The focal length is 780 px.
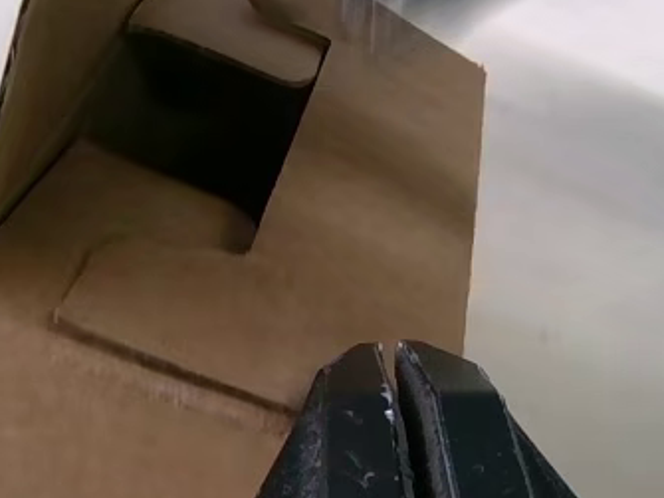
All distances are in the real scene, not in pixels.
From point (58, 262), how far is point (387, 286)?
0.148ft

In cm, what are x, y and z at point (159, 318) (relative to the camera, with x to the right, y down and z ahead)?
(-2.2, 0.9, 9.8)

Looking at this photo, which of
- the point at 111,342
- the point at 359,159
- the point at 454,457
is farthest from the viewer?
the point at 359,159

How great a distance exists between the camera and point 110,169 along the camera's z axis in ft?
0.38

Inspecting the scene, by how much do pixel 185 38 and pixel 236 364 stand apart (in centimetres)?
6.9

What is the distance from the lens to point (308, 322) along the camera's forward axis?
102 mm

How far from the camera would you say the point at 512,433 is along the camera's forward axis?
0.07 metres

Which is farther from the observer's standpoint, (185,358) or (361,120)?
(361,120)

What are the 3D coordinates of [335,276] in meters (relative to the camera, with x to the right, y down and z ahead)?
(0.001, 0.004, 0.109)

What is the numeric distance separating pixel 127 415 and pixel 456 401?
1.80 inches

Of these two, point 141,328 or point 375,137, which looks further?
point 375,137

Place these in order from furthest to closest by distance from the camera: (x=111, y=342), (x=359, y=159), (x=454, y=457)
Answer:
(x=359, y=159), (x=111, y=342), (x=454, y=457)

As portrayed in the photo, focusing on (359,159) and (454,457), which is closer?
(454,457)

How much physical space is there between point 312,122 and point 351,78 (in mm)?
23

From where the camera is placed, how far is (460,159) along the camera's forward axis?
0.476ft

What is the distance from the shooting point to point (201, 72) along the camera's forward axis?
14.6 centimetres

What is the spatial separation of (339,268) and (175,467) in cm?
3.5

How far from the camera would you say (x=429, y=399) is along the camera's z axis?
7.3 centimetres

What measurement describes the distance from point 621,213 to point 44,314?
20.4cm

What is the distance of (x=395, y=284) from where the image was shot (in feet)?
0.37

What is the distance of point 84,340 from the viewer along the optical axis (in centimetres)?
9.3

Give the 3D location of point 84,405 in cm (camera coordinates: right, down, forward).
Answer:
(-3.1, 2.0, 9.8)

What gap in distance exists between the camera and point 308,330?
10.1 cm
